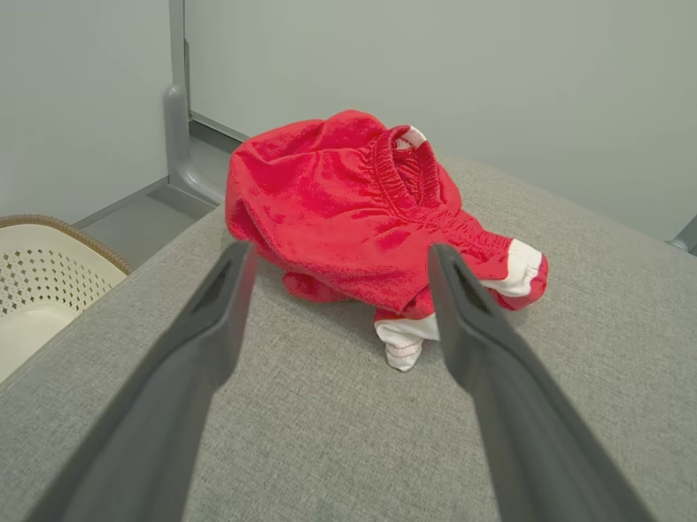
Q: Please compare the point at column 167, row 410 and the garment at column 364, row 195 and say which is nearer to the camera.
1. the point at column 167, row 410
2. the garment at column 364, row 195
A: 1.
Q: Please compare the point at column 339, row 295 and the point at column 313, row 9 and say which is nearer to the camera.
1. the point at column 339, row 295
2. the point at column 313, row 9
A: 1.
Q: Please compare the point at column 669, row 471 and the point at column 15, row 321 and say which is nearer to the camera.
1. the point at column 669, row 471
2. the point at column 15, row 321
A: 1.
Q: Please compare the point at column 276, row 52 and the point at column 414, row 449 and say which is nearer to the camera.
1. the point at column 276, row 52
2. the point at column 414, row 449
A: 2.
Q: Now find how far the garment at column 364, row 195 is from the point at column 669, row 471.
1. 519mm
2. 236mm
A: 2.
